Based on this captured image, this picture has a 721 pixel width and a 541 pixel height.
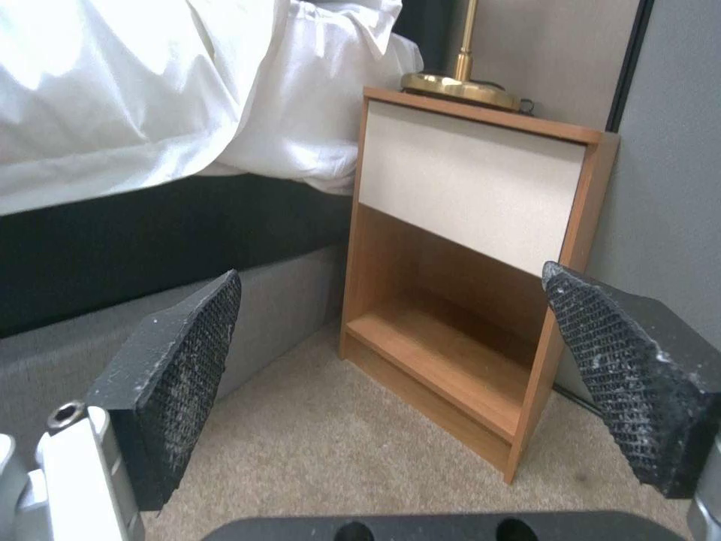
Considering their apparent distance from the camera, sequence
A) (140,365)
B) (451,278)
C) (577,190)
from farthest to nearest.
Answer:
(451,278) > (577,190) > (140,365)

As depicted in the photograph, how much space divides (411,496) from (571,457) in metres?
0.331

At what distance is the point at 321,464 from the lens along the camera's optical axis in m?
0.592

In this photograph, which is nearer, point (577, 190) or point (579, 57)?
point (577, 190)

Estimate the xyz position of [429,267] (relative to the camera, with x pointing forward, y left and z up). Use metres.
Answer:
(0.973, -0.179, 0.005)

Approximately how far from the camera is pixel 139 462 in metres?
0.075

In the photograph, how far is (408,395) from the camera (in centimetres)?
72.5

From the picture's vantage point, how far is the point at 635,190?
666 millimetres

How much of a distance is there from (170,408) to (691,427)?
0.358 feet

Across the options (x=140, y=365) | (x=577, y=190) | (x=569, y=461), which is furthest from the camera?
(x=569, y=461)

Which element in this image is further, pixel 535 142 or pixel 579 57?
pixel 579 57

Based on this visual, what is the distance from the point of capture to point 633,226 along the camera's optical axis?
0.674 meters

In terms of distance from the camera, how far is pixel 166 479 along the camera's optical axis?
80mm

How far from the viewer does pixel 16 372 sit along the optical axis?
0.420 metres

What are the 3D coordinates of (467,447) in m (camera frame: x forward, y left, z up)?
(0.659, -0.191, -0.242)

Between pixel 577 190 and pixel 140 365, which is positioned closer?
pixel 140 365

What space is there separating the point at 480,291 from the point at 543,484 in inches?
14.96

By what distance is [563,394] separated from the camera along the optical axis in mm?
812

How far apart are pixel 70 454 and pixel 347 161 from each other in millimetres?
649

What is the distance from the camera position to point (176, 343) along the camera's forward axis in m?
0.087

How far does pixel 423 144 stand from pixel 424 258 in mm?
398

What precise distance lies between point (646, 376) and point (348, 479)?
1.813 feet

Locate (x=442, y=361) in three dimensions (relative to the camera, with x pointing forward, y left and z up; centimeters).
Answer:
(73.1, -16.2, -13.9)
